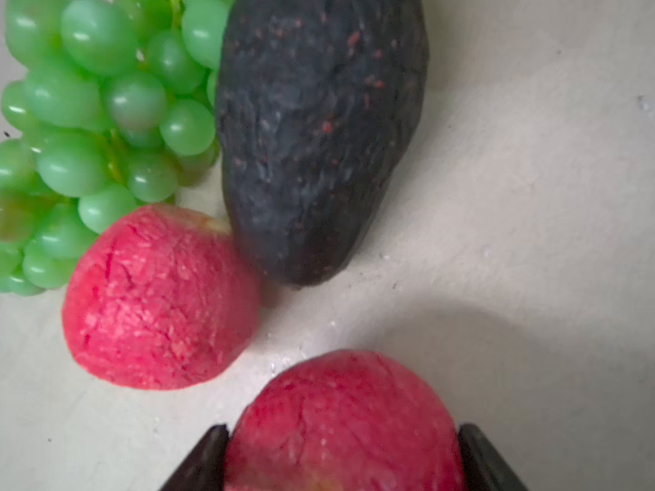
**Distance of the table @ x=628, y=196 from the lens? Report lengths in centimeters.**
10.2 centimeters

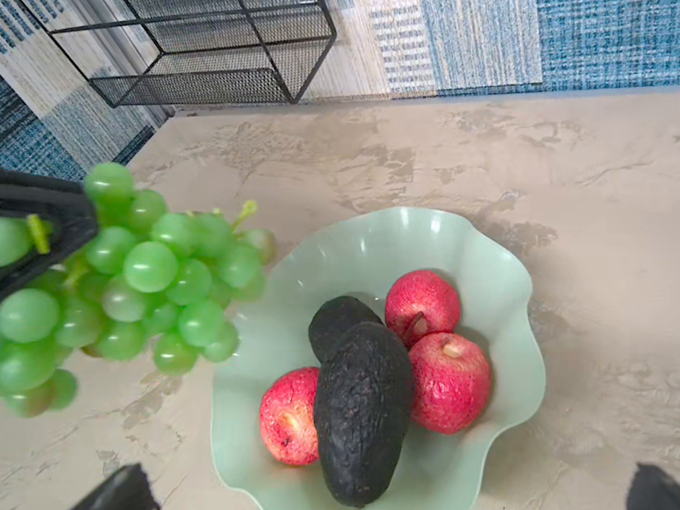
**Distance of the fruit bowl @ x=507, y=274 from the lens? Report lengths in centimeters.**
31.7 centimeters

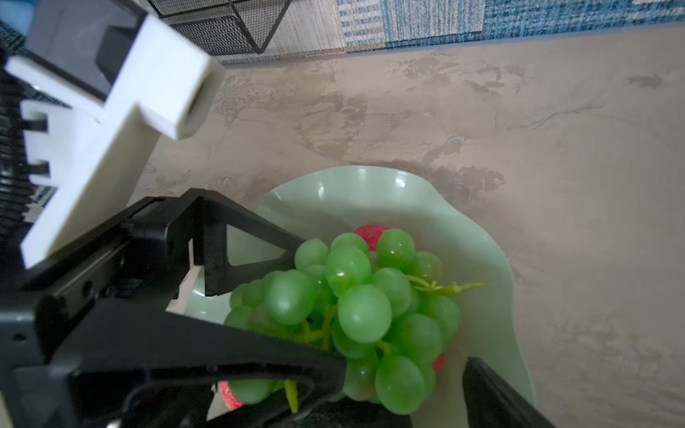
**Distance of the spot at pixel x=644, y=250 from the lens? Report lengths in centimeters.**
18.9 centimeters

